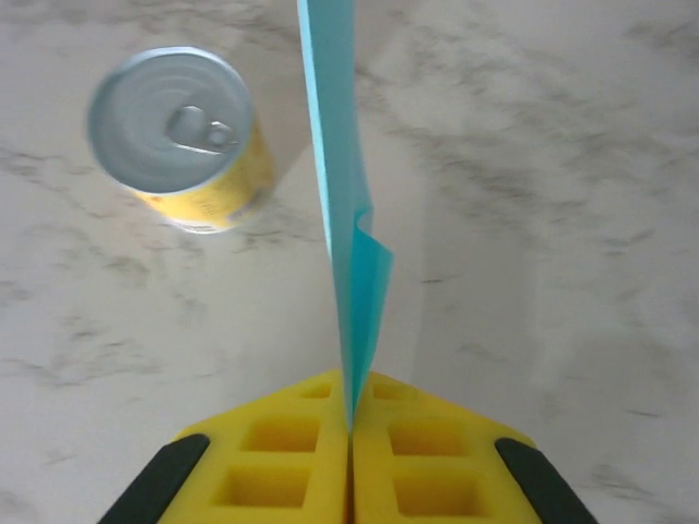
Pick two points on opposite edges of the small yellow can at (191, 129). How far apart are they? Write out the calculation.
Real span ≈ 7.2 cm
Edges: (141, 197), (235, 72)
Apparent span = sqrt((235 - 141)^2 + (197 - 72)^2) = 156 px
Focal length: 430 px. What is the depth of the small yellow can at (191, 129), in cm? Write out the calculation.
Depth = focal length * real span / apparent span = 430 * 7.2 / 156 = 19.8 cm
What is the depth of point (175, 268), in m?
0.240
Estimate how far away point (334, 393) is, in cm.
7.8
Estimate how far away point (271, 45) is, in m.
0.274
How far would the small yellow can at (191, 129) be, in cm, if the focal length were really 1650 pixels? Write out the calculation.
Depth = focal length * real span / apparent span = 1650 * 7.2 / 156 = 76.2 cm
